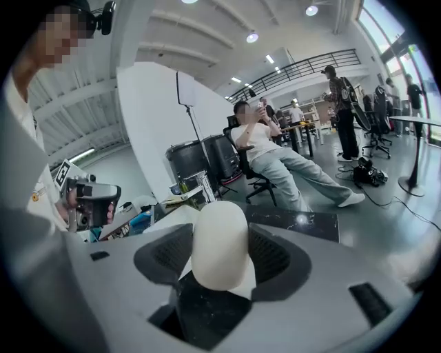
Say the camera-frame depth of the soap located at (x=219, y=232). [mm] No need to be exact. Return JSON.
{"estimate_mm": 85}
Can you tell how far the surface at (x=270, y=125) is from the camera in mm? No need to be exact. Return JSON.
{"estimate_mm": 1025}
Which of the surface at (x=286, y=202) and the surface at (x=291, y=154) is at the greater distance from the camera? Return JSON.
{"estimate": "surface at (x=291, y=154)"}
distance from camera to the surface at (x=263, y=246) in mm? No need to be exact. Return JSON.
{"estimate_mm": 65}
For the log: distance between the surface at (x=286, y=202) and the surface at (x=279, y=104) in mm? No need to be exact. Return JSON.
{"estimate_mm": 5669}
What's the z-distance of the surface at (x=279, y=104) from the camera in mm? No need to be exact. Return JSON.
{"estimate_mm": 4188}
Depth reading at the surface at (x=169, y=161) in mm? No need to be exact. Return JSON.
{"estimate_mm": 1455}
